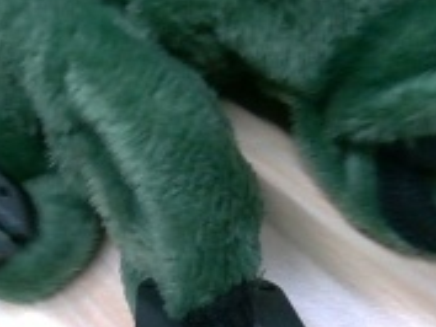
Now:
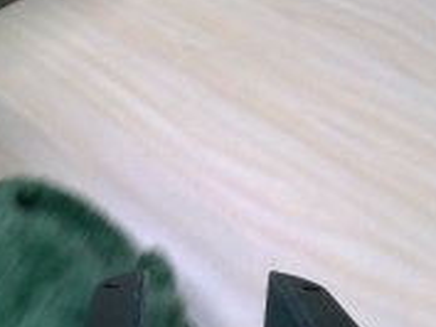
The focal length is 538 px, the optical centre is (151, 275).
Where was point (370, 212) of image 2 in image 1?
out of view
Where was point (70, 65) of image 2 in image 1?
out of view
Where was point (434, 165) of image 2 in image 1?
out of view
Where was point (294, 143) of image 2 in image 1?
out of view
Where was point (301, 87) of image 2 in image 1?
out of view
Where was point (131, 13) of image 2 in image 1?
out of view
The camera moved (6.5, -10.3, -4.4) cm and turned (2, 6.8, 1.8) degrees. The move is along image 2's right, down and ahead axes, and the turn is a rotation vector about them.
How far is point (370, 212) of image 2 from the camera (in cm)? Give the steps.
Same point in image 1: out of view, so can't triangulate
Estimated depth: about 25.2 cm
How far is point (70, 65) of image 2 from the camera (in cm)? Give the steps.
Same point in image 1: out of view, so can't triangulate
Estimated depth: about 32.8 cm
